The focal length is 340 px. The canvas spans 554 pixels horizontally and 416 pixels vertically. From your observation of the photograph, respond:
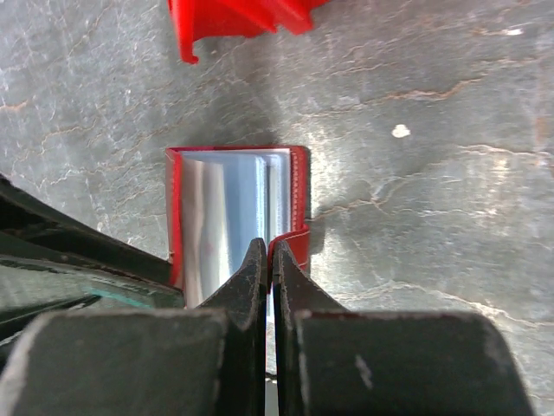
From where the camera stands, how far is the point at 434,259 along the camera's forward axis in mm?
164

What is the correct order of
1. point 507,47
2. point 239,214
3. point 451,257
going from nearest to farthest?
point 507,47 < point 451,257 < point 239,214

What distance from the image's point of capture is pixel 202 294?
18.7cm

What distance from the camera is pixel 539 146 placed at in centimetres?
13.8

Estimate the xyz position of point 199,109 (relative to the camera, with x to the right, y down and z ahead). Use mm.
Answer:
(-46, -60, 203)

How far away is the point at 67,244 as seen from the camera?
142 mm

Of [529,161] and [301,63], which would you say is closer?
[529,161]

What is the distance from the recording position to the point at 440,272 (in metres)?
0.164

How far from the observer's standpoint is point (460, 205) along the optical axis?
15.5cm

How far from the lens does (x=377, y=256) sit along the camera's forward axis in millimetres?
175

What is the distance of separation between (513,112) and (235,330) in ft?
0.507

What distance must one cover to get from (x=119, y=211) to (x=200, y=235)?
0.330 ft

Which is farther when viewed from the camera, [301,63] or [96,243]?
[301,63]

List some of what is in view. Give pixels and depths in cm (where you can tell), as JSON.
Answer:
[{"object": "card holder", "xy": [229, 217], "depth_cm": 18.3}, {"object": "red bin", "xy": [234, 17]}]

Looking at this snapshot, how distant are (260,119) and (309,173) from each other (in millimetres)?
41

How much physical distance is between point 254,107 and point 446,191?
0.352 ft

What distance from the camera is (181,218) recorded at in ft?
0.608

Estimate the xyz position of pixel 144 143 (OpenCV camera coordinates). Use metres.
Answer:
(-0.088, -0.044, 0.227)
